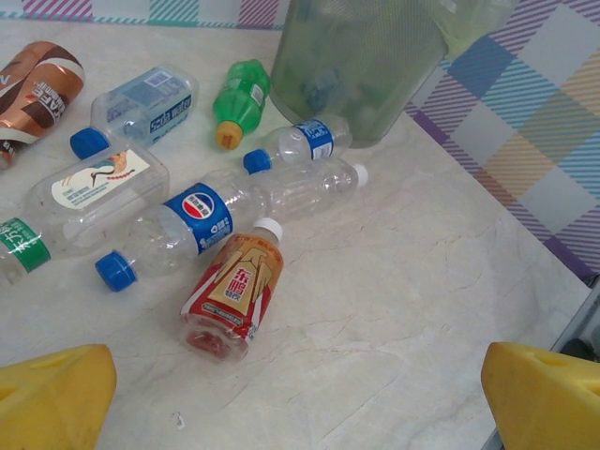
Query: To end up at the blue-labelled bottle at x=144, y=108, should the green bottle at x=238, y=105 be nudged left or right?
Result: left
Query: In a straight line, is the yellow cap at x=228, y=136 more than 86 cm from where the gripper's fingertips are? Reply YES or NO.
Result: NO
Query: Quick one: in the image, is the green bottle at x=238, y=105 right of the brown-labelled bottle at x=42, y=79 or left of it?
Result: right
